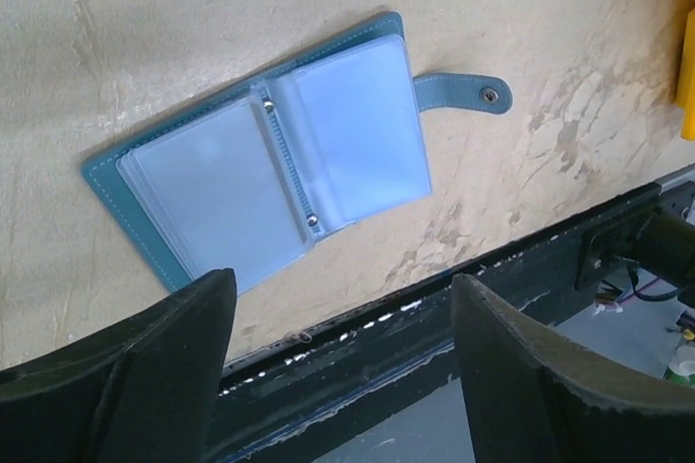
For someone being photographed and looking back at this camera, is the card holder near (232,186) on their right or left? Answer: right
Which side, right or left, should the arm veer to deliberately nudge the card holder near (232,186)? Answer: left
